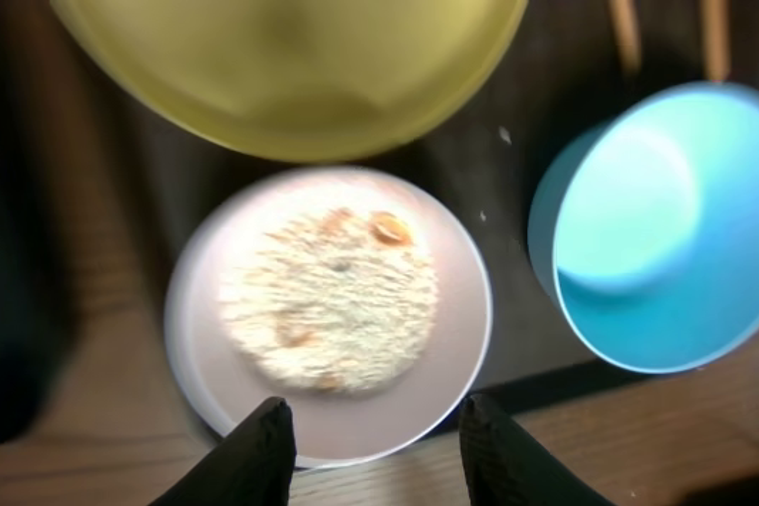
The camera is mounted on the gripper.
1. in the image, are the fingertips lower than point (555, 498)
No.
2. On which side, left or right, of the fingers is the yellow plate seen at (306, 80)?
It's left for the yellow plate seen at (306, 80).
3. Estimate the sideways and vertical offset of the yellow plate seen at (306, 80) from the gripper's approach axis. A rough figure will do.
It's 3 centimeters left and 5 centimeters up.
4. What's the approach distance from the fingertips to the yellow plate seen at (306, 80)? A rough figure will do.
The yellow plate seen at (306, 80): 14 centimeters.
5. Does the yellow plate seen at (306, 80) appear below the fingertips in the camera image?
No.
